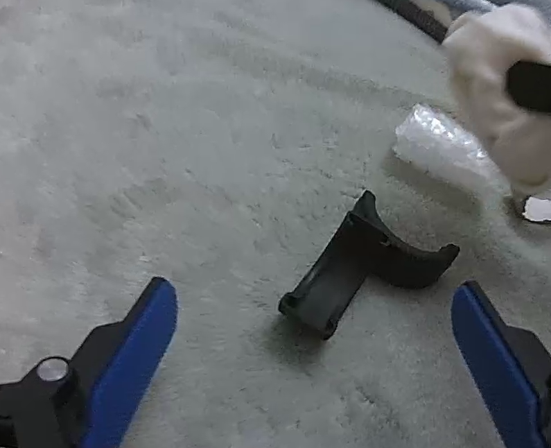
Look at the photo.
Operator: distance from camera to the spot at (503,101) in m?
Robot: 0.138 m
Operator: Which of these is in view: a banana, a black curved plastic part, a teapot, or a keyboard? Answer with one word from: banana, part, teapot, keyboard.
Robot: part
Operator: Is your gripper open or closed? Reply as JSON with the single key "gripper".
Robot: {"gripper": "open"}
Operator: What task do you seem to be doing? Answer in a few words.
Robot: Picking up a black plastic piece
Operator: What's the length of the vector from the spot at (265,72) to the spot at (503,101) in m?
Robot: 0.167 m
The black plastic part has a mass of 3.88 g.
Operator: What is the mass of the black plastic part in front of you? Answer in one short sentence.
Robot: The black plastic part has a mass of 3.88 g.
